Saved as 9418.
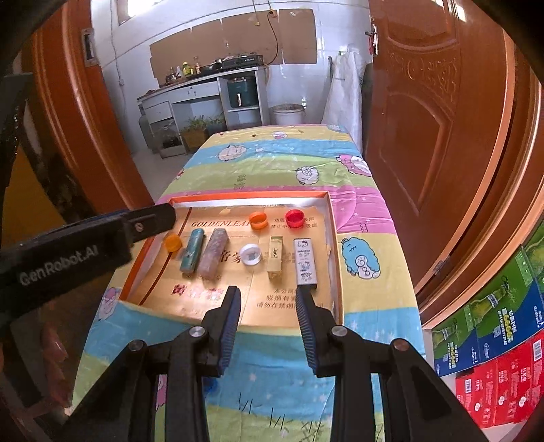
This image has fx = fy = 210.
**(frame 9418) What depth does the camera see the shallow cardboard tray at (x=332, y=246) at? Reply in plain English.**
The distance from the camera to the shallow cardboard tray at (x=332, y=246) is 27.9 centimetres.

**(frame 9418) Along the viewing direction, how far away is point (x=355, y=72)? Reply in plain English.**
The distance between the camera and point (x=355, y=72) comes out to 100.1 centimetres.

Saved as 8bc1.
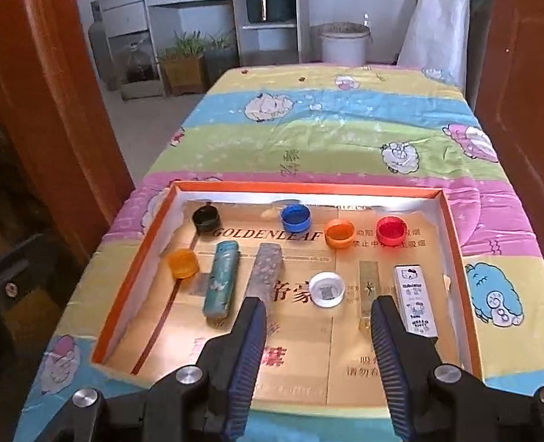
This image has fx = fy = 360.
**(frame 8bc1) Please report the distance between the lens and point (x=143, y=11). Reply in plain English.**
Measured from the camera, point (x=143, y=11) is 161.0 centimetres away.

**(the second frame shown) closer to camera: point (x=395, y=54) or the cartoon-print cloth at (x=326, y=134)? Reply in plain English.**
Of point (x=395, y=54) and the cartoon-print cloth at (x=326, y=134), the camera is closer to the cartoon-print cloth at (x=326, y=134).

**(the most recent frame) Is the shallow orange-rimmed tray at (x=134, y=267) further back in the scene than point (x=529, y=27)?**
no

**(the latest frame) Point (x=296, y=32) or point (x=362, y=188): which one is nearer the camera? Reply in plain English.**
For point (x=296, y=32) versus point (x=362, y=188), closer to the camera is point (x=362, y=188).

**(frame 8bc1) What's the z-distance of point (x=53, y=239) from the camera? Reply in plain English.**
The camera sees point (x=53, y=239) at a depth of 34.8 centimetres.

